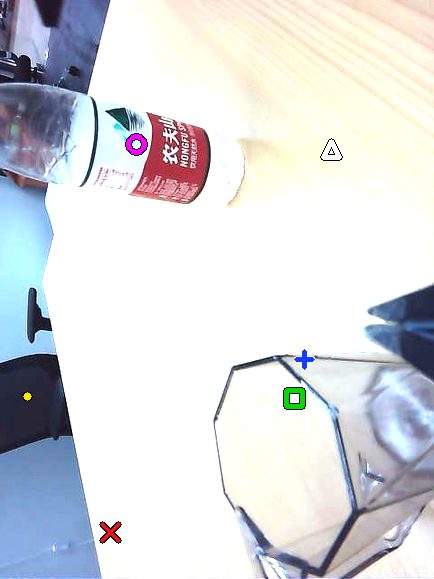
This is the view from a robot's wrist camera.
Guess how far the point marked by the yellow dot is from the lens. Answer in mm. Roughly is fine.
Roughly 1591 millimetres.
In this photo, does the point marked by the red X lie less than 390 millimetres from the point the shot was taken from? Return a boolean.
false
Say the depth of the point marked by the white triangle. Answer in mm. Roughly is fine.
That's 271 millimetres.
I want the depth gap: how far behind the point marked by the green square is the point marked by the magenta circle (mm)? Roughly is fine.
Approximately 71 millimetres.
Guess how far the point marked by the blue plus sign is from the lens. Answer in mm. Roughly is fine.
168 millimetres from the camera.
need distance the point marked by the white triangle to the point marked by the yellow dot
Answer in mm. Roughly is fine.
Around 1636 millimetres, point to point.
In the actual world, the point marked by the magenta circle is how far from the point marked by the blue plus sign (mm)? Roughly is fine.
Approximately 201 millimetres.
